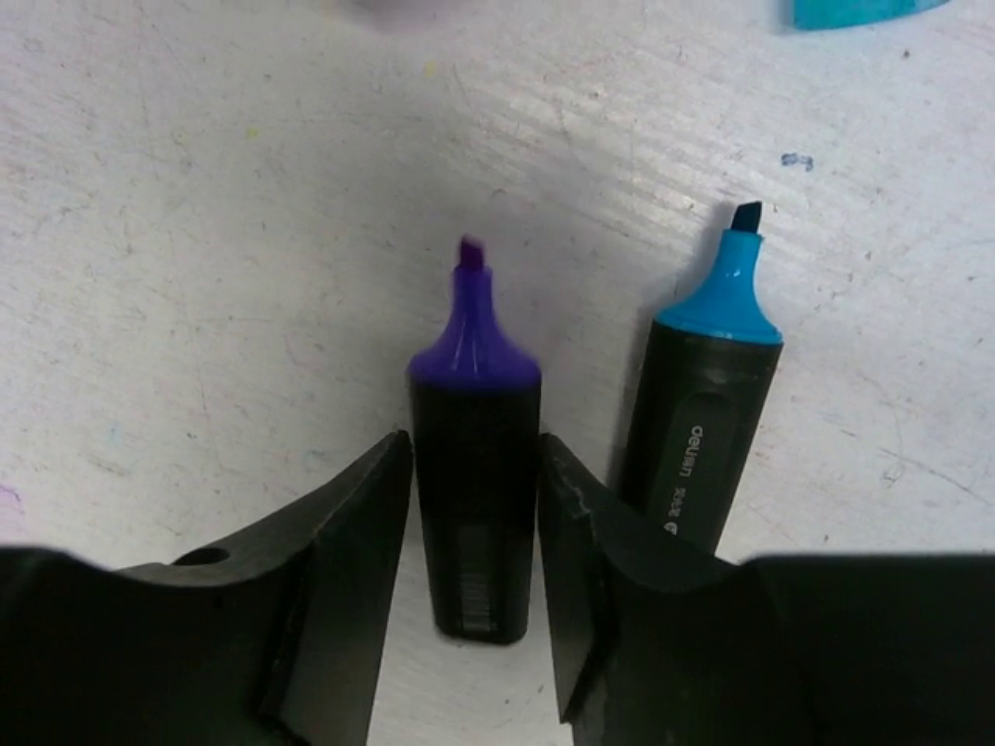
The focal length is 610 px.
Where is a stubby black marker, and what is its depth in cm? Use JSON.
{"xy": [712, 350], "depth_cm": 12.4}
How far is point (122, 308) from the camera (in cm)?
15.0
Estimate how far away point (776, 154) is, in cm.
12.8
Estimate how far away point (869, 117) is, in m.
0.125
